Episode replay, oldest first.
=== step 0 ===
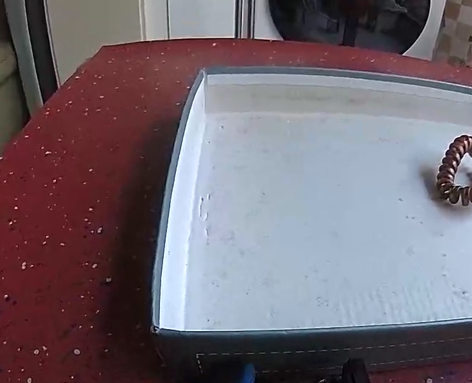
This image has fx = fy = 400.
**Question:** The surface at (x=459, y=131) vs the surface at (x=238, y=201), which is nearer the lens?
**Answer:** The surface at (x=238, y=201).

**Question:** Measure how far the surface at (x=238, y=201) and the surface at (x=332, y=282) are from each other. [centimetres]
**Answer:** About 7.1 cm.

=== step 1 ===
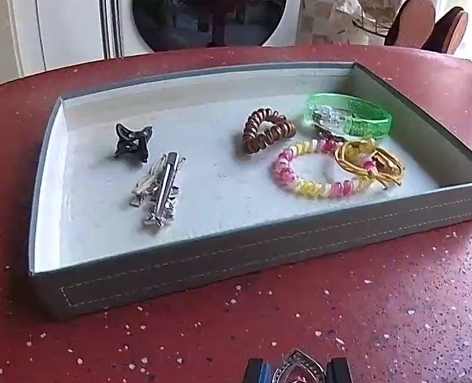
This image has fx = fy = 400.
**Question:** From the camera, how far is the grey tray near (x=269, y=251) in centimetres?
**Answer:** About 20.3 cm.

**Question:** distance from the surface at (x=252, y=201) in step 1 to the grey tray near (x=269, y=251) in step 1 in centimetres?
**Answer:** About 5.7 cm.

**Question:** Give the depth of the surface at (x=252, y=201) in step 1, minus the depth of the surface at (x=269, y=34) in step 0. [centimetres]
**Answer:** -94.7 cm.

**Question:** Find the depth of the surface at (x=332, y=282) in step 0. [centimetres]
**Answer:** About 16.6 cm.

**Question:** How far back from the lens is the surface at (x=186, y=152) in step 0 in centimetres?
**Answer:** About 21.4 cm.

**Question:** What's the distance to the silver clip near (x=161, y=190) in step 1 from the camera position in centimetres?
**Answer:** About 25.1 cm.

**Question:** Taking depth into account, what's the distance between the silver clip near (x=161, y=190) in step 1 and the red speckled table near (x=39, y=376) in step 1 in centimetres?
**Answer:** About 13.4 cm.

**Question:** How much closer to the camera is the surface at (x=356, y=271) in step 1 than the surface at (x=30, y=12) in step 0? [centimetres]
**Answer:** 66.2 cm.

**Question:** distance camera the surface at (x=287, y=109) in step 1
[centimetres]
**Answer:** About 36.2 cm.

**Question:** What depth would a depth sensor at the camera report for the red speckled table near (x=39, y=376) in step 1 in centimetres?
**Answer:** About 16.3 cm.

